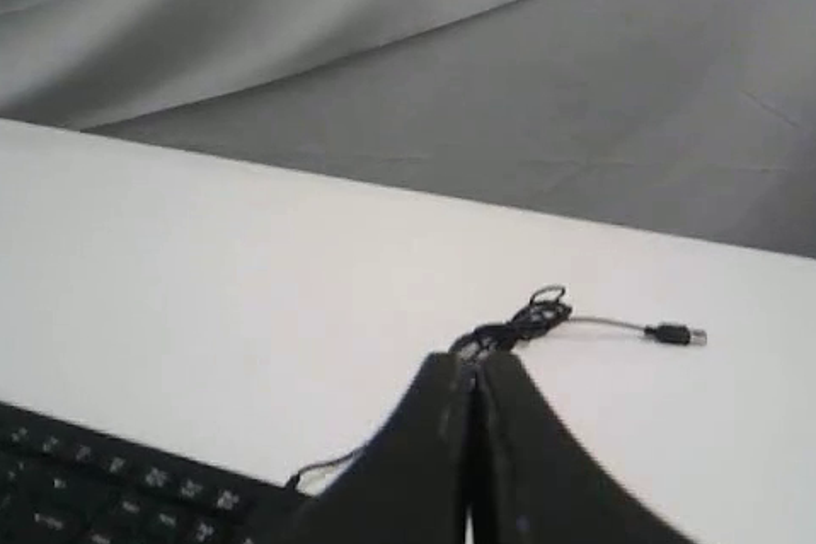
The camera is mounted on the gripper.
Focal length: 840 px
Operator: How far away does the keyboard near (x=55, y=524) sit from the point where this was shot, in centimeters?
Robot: 37.5
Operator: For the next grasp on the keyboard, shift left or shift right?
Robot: left
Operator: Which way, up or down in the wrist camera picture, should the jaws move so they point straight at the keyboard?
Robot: down
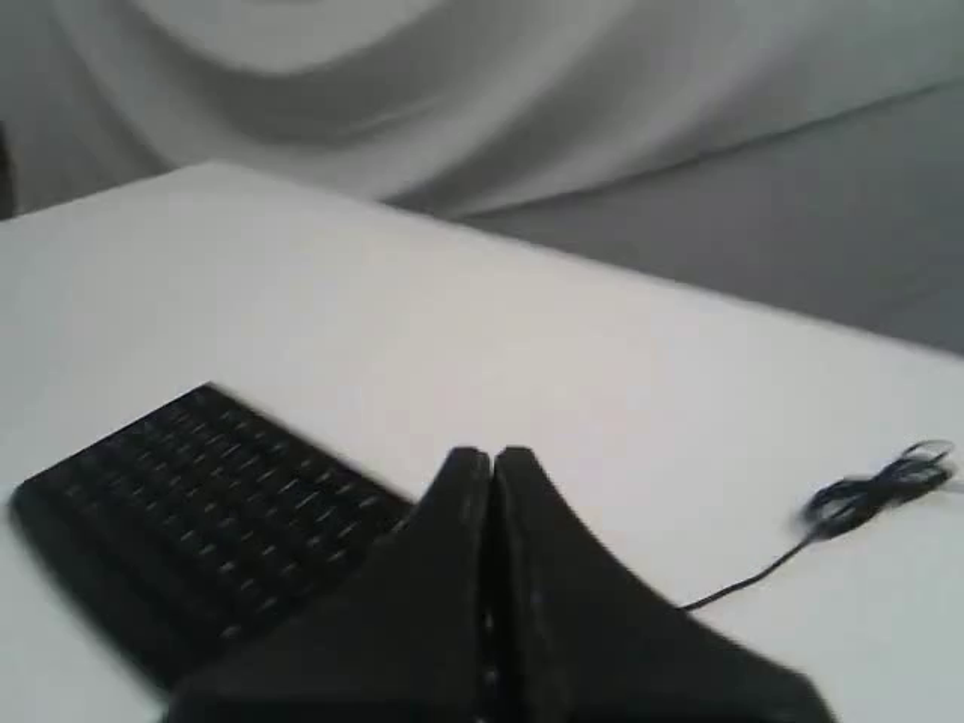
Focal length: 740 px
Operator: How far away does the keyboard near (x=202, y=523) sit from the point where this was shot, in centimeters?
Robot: 42.0
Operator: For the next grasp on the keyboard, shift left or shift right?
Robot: left
